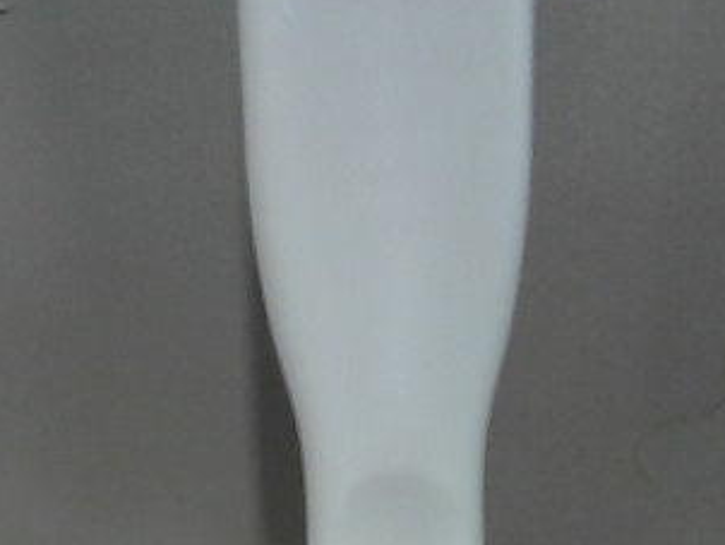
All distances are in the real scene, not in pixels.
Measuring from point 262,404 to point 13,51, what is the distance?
0.100m

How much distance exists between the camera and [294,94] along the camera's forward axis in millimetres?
132

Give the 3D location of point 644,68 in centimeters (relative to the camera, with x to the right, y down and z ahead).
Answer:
(6.2, -4.5, 25.2)

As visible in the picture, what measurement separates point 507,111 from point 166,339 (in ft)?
0.462

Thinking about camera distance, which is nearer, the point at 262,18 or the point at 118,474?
the point at 262,18

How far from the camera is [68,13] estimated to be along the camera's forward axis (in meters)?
0.258

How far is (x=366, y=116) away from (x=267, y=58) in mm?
15

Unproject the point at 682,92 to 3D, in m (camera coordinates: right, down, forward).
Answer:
(0.070, -0.039, 0.252)

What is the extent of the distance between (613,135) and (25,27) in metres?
0.136

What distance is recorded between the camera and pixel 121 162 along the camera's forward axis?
256 mm

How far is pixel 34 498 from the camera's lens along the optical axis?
253mm

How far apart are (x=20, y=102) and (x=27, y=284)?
42mm

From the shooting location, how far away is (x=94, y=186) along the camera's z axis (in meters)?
0.256

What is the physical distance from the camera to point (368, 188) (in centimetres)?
12.9

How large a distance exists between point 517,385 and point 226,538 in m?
0.075

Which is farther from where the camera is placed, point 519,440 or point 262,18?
point 519,440

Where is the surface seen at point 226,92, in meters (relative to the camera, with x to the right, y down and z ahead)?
(-0.031, -0.041, 0.256)

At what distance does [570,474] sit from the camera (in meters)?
0.249

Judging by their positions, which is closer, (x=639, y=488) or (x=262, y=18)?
(x=262, y=18)

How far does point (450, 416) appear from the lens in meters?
0.130

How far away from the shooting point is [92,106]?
0.257m
